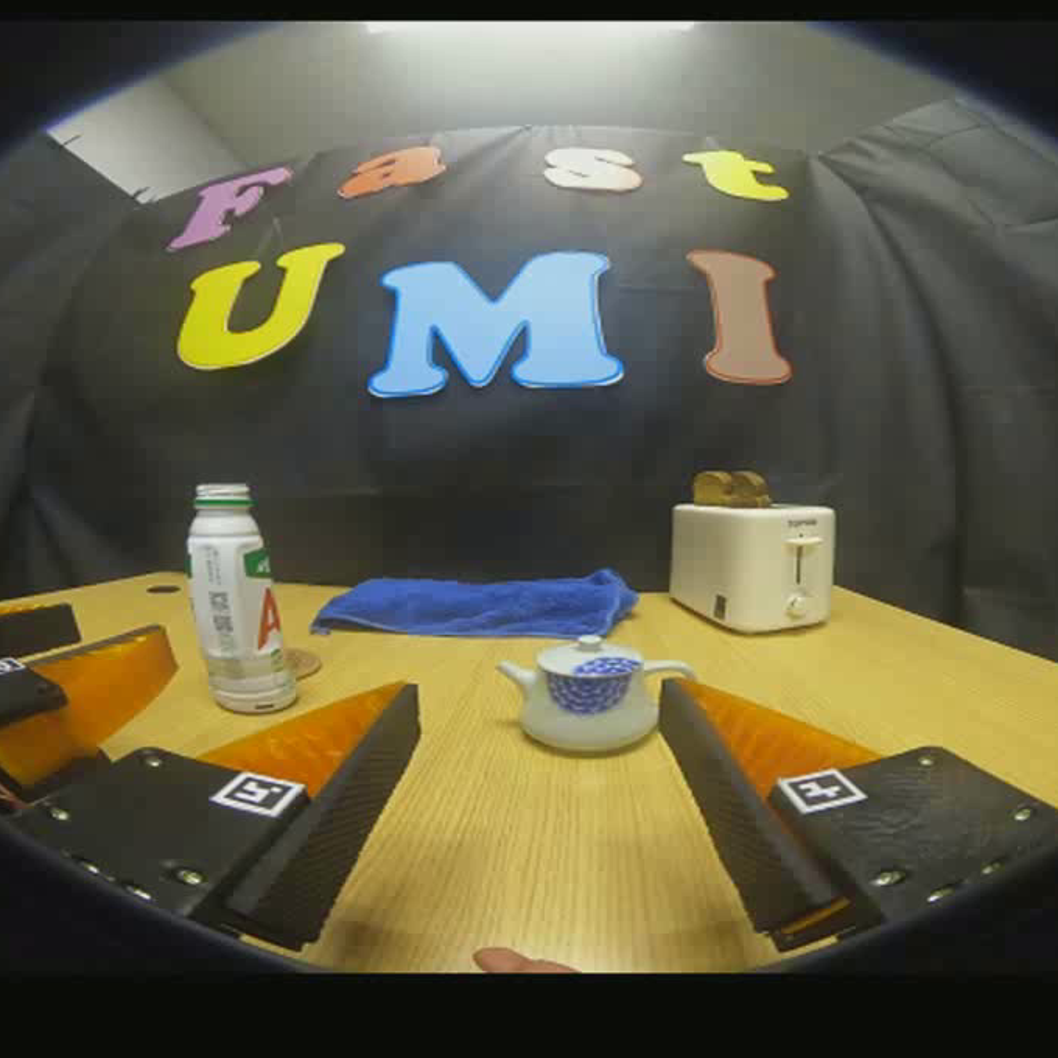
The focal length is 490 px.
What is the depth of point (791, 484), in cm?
66.8
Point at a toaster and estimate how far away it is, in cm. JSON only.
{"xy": [752, 554], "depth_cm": 45.3}
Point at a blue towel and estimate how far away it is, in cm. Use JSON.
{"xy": [525, 609], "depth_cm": 53.6}
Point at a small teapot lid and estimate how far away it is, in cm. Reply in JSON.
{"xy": [593, 658], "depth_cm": 26.9}
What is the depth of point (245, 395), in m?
0.728
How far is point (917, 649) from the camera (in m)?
0.337
